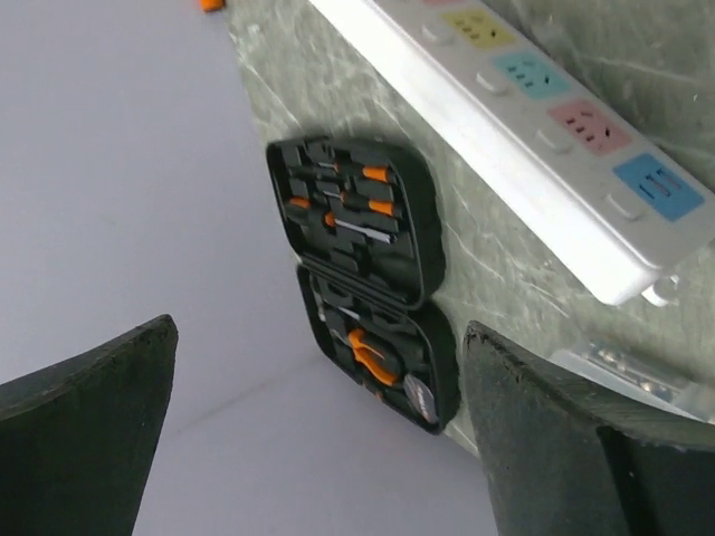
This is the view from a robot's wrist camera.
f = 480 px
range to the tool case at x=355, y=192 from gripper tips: 312 millimetres
